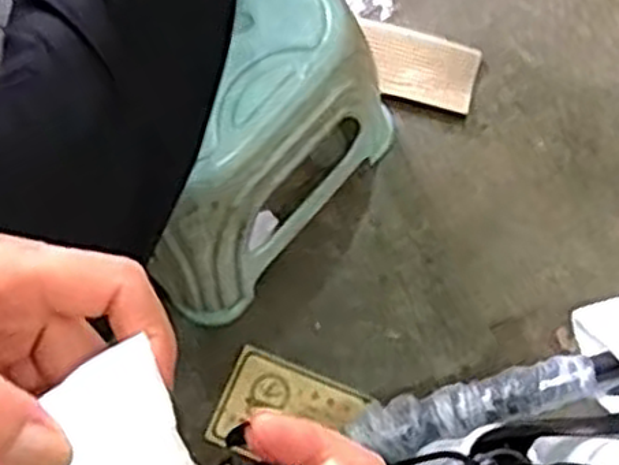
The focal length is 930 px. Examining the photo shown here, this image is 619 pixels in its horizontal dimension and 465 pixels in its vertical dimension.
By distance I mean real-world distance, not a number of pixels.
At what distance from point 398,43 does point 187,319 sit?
350 millimetres

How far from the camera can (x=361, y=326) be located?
34.66 inches

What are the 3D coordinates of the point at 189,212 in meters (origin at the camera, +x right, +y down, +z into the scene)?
(-0.090, -0.014, 0.699)

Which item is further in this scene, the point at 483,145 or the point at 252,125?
the point at 483,145

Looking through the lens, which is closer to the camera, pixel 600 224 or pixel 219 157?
pixel 219 157

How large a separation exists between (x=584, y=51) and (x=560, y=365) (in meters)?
0.383

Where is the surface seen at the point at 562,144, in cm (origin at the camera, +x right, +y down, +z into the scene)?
(25.4, -8.8, 93.2)

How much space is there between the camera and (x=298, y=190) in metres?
0.902

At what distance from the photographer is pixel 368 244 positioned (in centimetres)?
90.2

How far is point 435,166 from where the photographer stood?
0.923m

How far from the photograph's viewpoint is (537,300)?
2.894 feet

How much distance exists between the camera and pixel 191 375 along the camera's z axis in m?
0.854

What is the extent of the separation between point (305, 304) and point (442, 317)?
0.429 feet

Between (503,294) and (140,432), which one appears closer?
(140,432)

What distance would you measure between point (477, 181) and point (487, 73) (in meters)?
0.116

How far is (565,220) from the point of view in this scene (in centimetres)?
91.0

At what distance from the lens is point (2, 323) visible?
0.324 m

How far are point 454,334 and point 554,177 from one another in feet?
0.632

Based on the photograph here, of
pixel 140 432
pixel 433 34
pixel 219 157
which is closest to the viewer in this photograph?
pixel 140 432

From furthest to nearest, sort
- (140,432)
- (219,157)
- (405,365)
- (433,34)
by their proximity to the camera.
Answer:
(433,34) > (405,365) > (219,157) > (140,432)

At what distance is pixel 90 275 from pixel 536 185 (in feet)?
2.215

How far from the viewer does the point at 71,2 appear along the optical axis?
2.044 ft

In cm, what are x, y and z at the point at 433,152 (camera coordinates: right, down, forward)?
(12.4, -7.9, 92.7)
